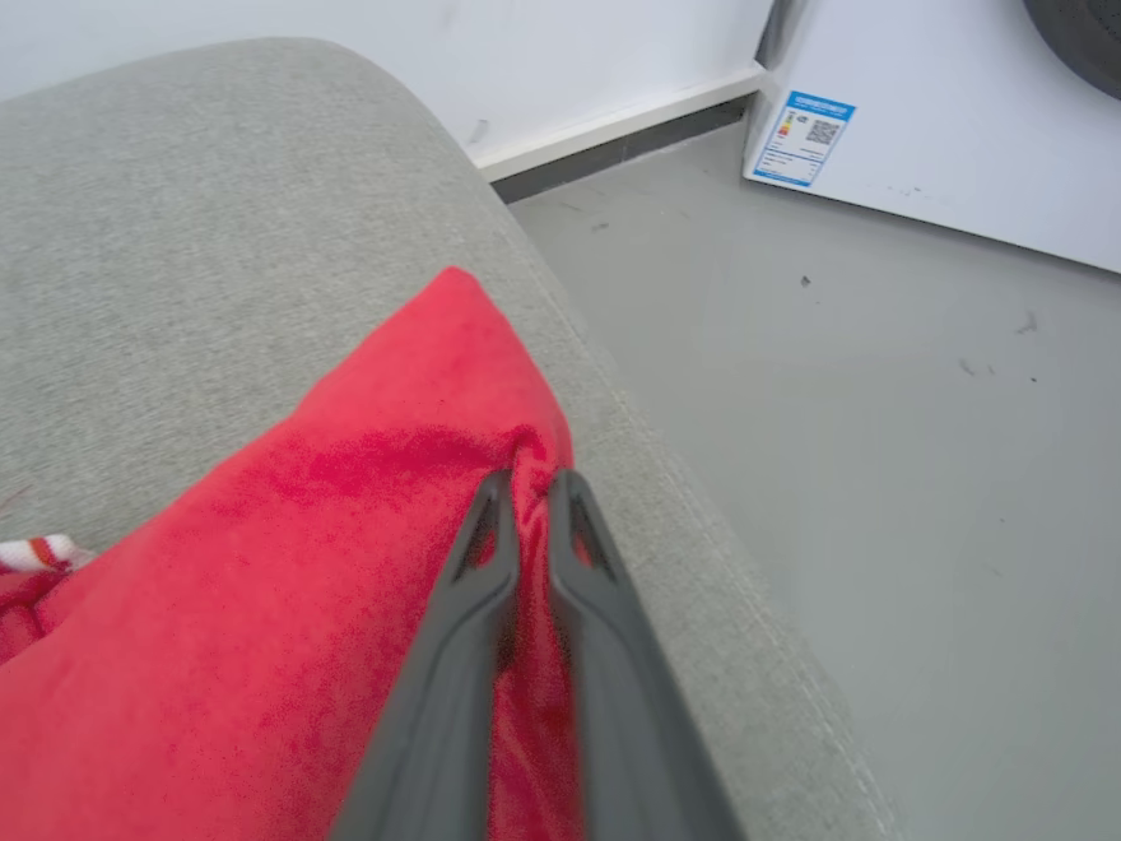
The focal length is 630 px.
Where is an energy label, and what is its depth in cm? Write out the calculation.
Position in the image: (803, 138)
Opposite edges: (773, 127), (829, 155)
Size in the image = √((829 − 773)² + (155 − 127)²) = 63 px
Physical size ≈ 7.7 cm
Depth = focal length × physical size / size in the image = 630 × 7.7 / 63 = 77.0 cm
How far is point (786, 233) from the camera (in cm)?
77.1
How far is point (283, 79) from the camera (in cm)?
31.8
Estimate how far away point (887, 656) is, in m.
0.52
